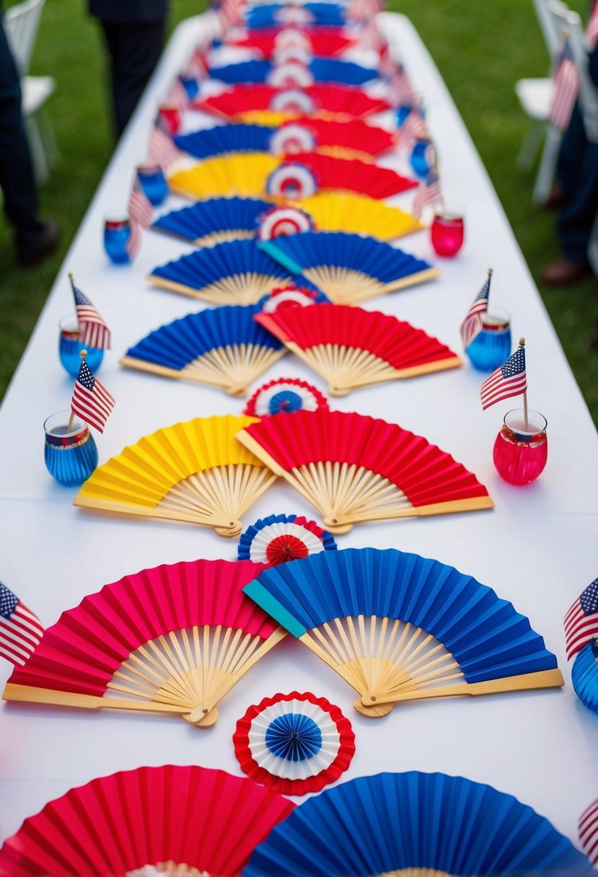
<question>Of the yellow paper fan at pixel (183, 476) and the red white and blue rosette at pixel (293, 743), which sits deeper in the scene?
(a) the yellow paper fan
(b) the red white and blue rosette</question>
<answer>(a)</answer>
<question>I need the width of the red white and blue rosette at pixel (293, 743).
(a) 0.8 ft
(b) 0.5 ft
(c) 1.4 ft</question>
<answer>(b)</answer>
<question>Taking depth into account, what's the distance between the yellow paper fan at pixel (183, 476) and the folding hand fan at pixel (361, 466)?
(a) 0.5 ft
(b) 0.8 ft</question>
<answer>(b)</answer>
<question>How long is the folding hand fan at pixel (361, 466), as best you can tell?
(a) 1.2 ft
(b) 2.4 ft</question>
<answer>(a)</answer>
